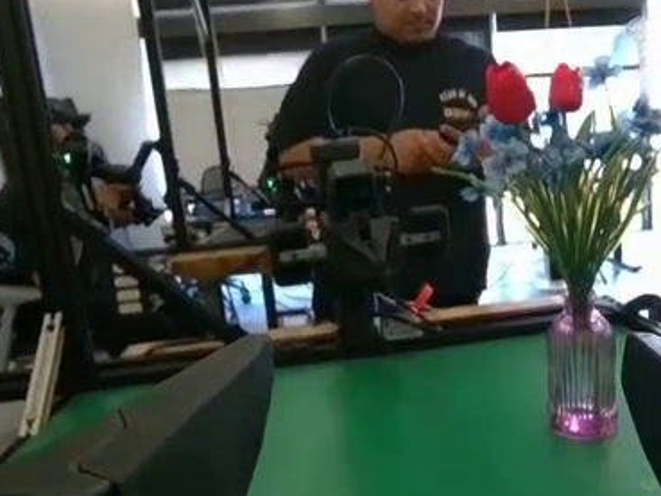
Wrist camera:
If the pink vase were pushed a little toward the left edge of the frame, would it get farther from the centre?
no
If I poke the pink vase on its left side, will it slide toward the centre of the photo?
no
